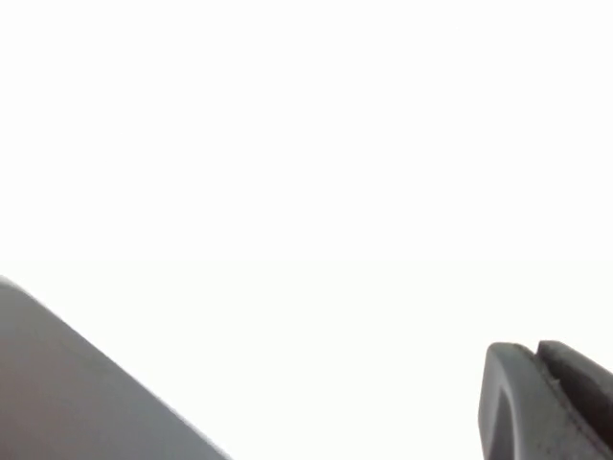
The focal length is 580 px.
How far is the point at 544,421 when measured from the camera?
84mm

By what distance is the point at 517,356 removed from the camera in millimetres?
105

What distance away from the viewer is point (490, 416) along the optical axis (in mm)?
111
